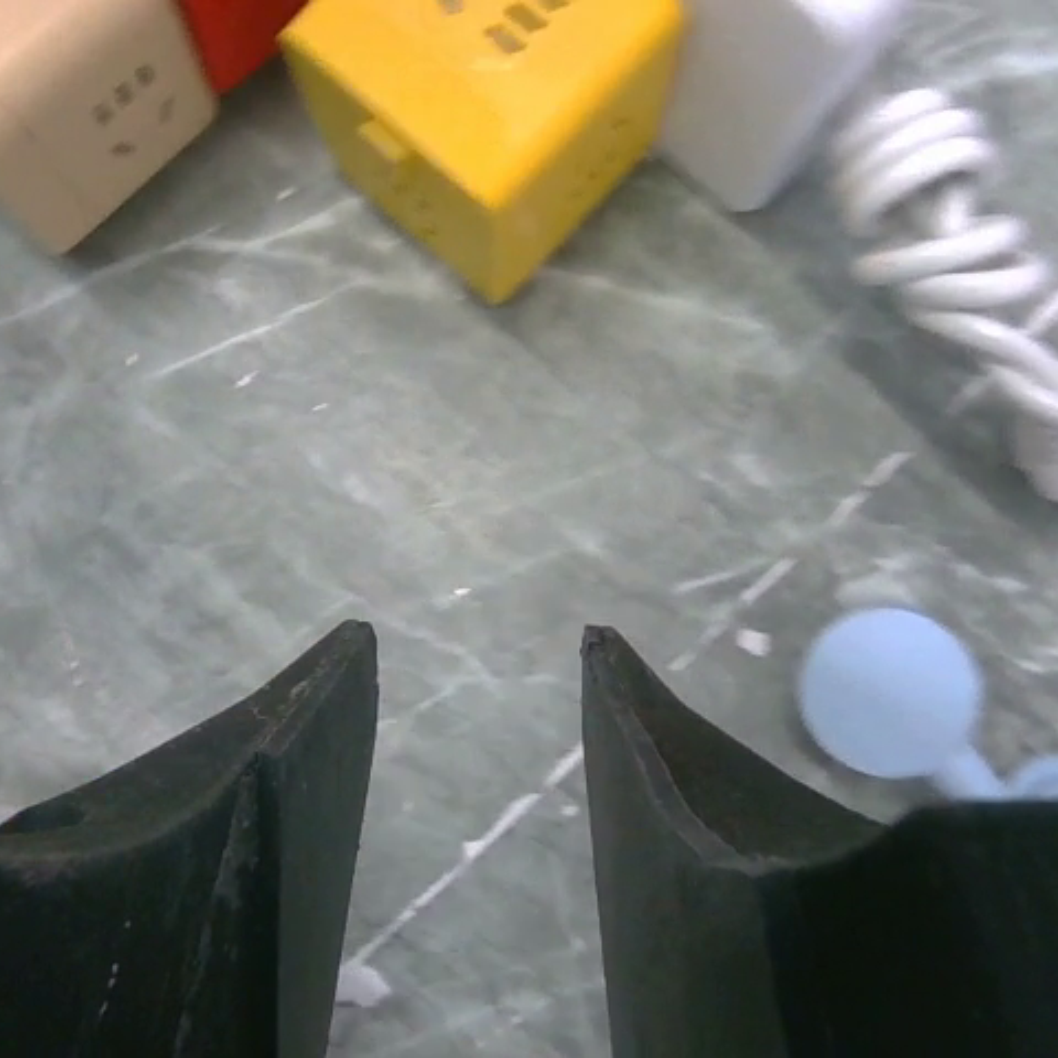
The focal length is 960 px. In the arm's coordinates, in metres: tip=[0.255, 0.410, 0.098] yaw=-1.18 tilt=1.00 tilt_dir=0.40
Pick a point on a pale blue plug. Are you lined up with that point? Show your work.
Pale blue plug: pixel (887, 673)
Where the gripper would land if it went straight down: (495, 647)
Gap right in the picture ≈ 0.083 m
Gap up in the picture ≈ -0.005 m
Picture right, in the arm's axes = (cos(yaw), sin(yaw)) = (cos(-1.18), sin(-1.18)) = (0.381, -0.925)
Picture up, in the arm's axes = (-sin(yaw), cos(yaw)) = (0.925, 0.381)
Move = gap right × picture right + gap up × picture up = 0.083 × (0.381, -0.925) + (-0.005) × (0.925, 0.381) = (0.027, -0.079) m
Target = tip + move = (0.255, 0.410) + (0.027, -0.079) = (0.282, 0.331) m
Length of the move = √(0.027² + (-0.079)²) = 0.083 m
Lined up (within 0.02 m)? 0.083 ≥ 0.02, so no
